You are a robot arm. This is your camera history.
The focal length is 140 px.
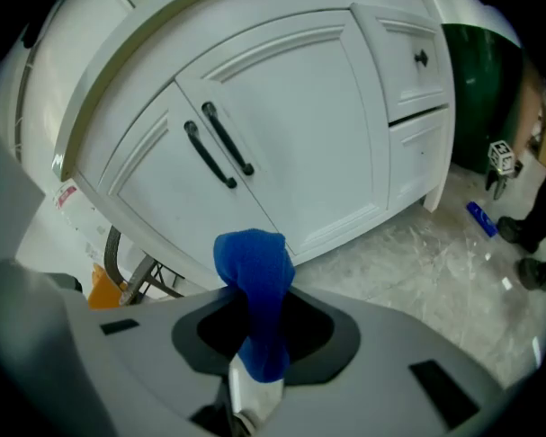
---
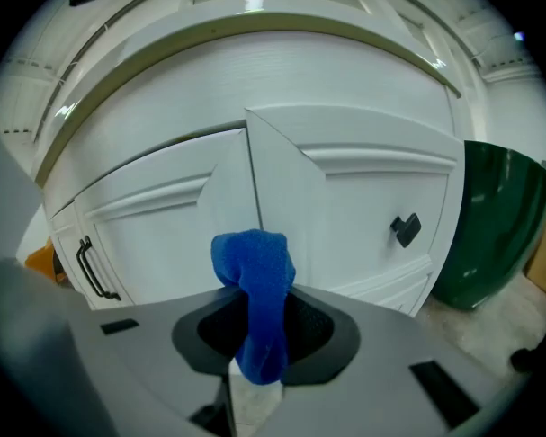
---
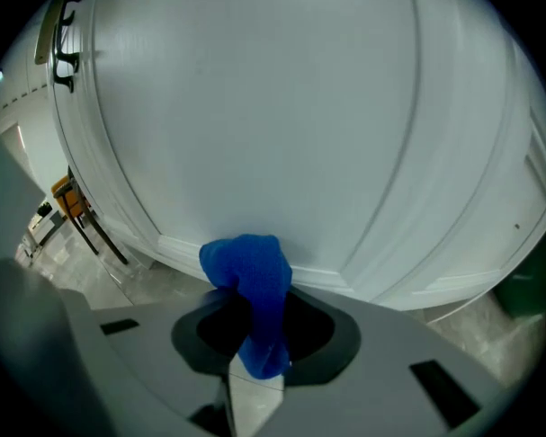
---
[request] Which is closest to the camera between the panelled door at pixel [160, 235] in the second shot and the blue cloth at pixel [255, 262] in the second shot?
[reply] The blue cloth
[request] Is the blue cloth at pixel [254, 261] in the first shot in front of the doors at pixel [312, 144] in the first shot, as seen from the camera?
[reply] Yes
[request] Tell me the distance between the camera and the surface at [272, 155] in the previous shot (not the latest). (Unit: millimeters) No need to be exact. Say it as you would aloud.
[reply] Eighty-five millimetres
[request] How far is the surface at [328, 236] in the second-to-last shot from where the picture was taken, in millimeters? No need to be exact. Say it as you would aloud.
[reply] One hundred seventeen millimetres
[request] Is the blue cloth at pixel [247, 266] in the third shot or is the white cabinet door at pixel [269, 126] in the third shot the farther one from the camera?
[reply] The blue cloth
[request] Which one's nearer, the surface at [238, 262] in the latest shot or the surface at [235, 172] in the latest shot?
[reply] The surface at [235, 172] in the latest shot
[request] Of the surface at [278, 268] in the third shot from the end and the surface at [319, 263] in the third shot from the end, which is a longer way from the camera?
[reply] The surface at [319, 263] in the third shot from the end
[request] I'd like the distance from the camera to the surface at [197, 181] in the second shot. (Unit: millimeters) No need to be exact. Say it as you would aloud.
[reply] Ninety-seven millimetres
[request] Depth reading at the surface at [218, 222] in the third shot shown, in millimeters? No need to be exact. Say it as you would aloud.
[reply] Ninety-three millimetres
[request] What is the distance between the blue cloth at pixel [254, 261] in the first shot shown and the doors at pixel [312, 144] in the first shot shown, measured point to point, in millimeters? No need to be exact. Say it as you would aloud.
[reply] Two hundred seven millimetres
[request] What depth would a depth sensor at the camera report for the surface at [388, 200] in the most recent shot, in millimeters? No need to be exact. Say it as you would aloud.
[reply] Fifty-two millimetres
